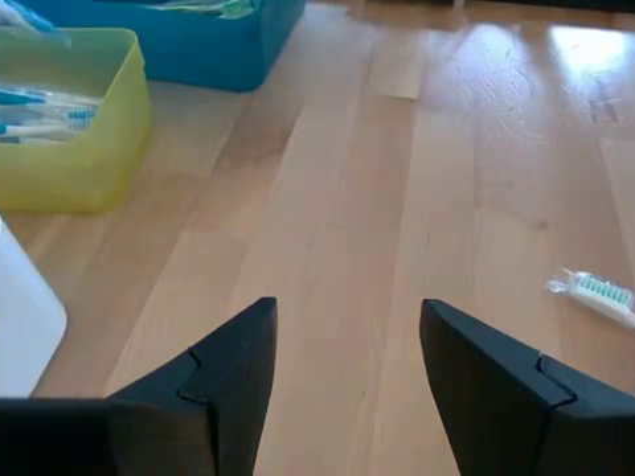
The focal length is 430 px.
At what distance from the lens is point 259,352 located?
8.3 cm

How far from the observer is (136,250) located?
27.2cm

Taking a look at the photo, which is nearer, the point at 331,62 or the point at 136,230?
the point at 136,230

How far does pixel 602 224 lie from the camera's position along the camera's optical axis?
28.6 cm

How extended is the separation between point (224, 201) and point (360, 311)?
123mm

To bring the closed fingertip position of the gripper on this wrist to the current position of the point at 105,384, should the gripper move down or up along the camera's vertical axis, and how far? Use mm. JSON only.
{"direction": "down", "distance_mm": 57}

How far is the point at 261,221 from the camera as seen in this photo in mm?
287

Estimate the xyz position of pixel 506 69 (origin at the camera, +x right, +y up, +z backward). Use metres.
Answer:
(0.172, 0.154, -0.394)

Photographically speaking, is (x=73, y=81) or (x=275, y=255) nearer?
(x=275, y=255)

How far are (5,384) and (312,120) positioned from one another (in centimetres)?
26.7

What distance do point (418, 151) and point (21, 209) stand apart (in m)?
0.286

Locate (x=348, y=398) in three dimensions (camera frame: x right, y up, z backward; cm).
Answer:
(1.6, -8.2, -21.8)

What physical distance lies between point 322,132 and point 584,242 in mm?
199

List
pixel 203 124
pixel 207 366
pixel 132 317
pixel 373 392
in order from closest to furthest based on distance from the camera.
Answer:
pixel 207 366
pixel 373 392
pixel 132 317
pixel 203 124

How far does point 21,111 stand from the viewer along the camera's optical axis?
275mm

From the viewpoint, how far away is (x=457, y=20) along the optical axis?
448 millimetres

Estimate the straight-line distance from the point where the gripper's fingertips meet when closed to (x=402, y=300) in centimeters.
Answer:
15.0

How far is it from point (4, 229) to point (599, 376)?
298 mm

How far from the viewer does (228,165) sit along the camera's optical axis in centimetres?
31.8

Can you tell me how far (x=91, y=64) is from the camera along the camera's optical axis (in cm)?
31.6

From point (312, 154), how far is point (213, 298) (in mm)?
137

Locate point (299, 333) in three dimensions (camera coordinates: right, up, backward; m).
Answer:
(-0.010, -0.054, -0.239)

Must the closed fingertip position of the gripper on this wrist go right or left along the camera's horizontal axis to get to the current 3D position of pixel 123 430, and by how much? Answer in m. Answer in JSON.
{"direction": "left", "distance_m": 0.024}

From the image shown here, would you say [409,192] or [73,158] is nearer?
[73,158]

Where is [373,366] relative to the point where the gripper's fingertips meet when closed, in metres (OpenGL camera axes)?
(0.022, -0.048, -0.118)

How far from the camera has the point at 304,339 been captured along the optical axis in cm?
23.7

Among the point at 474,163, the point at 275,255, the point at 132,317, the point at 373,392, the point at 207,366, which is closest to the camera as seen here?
the point at 207,366
